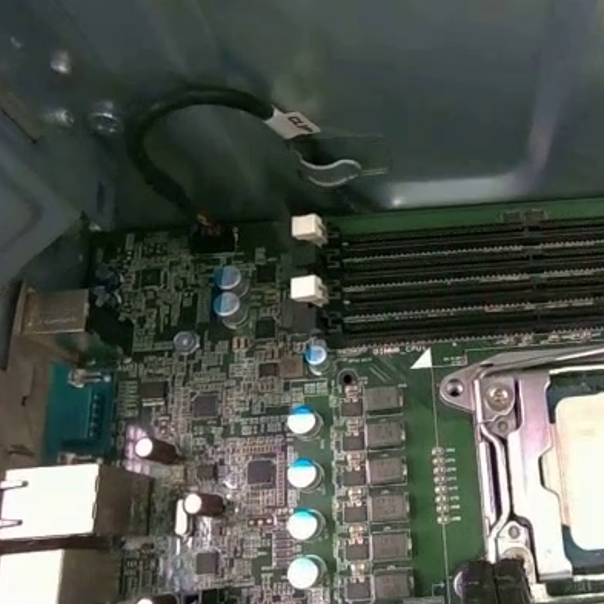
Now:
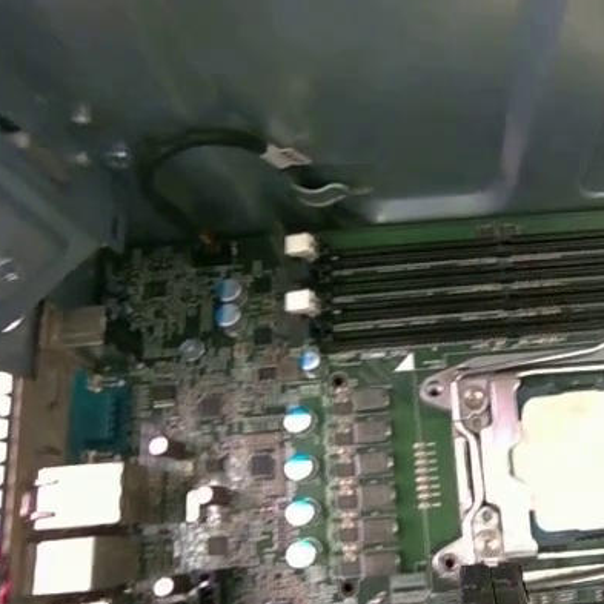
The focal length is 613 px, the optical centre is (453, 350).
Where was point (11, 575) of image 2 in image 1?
out of view
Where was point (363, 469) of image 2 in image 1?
[373, 477]
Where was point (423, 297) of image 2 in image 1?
[442, 287]
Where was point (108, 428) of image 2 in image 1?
[89, 427]
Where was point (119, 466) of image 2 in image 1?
[94, 467]
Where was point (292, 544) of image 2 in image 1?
[293, 562]
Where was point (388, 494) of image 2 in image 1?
[401, 505]
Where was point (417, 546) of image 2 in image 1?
[434, 566]
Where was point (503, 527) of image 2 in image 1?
[533, 545]
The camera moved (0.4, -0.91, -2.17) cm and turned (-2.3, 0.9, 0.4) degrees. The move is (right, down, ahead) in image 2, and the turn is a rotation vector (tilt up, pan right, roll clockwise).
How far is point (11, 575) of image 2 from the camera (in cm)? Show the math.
Match in image 1: out of view, so can't triangulate
Depth ≈ 15.8 cm
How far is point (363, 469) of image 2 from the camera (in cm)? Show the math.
Match in image 1: (373, 477)
Lens distortion: small
Without the rotation = (373, 477) rotated by (2.3, -0.9, -0.4) degrees = (365, 452)
Shift in y = 452 - 469 = -17 px
Pixels from centre = 452 - 350 = 102 px
Depth = (focal length * move down - pixels from centre * move ahead) / shift = (613 * (-0.91) - 102 * (-2.17)) / (-17) = (-557.83 - (-221.34)) / (-17) = -336.49 / (-17) = 19.8 cm
